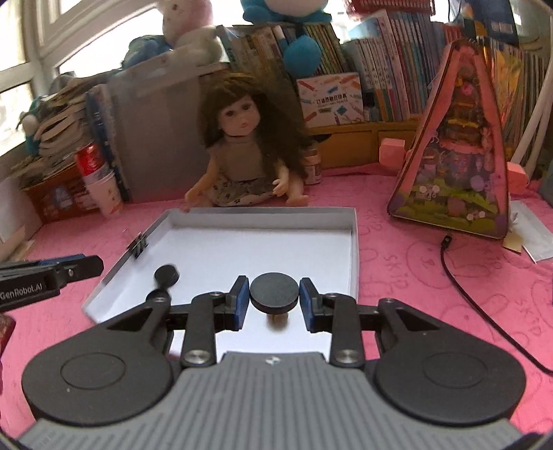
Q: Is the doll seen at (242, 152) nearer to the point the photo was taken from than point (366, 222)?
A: no
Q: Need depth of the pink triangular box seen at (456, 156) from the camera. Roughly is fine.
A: 25 centimeters
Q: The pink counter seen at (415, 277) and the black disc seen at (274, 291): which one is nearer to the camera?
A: the black disc
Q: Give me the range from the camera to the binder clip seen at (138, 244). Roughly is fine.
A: 34 centimeters
